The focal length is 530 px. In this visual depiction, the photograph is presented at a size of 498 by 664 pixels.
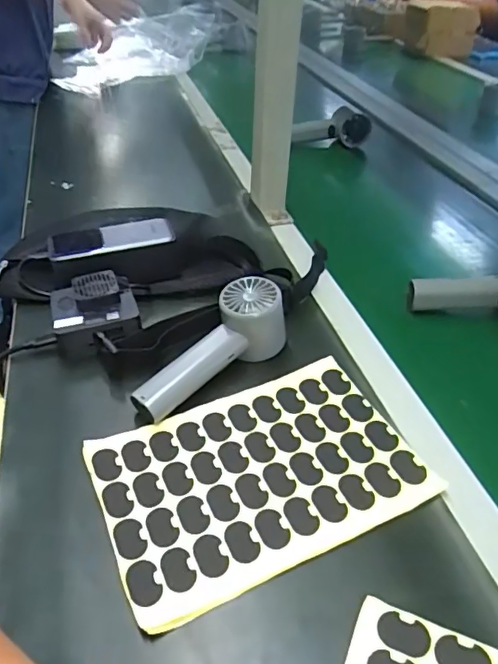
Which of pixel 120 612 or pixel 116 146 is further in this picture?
pixel 116 146

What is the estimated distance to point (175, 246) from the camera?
1.891 feet

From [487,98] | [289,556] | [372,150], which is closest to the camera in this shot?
[289,556]

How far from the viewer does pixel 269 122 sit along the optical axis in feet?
2.440

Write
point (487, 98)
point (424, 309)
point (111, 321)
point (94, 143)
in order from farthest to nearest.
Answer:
1. point (487, 98)
2. point (94, 143)
3. point (424, 309)
4. point (111, 321)

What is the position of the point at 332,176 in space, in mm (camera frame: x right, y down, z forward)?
(145, -271, 927)

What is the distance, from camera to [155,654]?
305mm

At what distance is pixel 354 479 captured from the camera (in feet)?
1.253

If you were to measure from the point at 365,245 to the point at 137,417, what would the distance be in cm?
68.1

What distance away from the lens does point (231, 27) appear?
4.699 ft

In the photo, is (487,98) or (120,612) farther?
(487,98)

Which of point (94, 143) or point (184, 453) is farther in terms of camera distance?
point (94, 143)

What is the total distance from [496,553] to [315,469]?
127 mm

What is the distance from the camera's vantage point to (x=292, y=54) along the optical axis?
63.6cm

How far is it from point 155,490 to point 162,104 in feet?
3.160

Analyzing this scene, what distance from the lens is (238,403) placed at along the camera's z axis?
442 mm

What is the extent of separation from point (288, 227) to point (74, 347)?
12.83 inches

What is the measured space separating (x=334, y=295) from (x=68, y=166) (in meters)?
0.766

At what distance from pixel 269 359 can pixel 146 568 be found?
0.697 feet

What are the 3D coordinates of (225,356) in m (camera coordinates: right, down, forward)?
(-0.020, 0.021, 0.458)

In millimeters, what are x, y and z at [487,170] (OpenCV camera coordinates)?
(414, -280, 922)

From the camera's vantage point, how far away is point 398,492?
0.374 meters

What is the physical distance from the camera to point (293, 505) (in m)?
0.369
